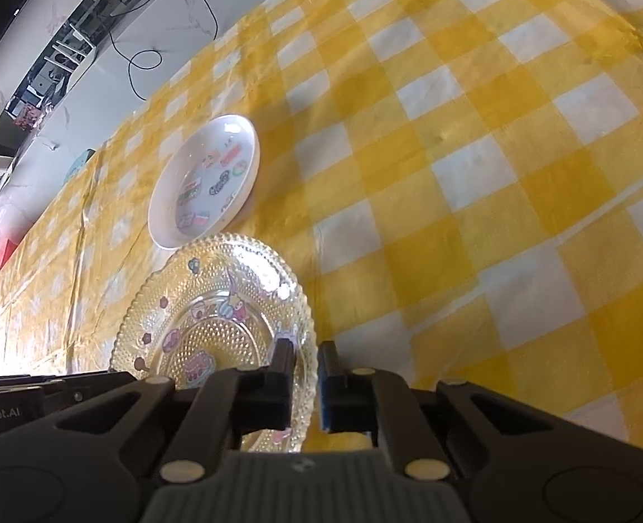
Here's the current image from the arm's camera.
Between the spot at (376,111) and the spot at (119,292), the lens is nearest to the spot at (376,111).
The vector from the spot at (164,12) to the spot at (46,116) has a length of 73 centimetres.
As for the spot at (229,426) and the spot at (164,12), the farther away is the spot at (164,12).
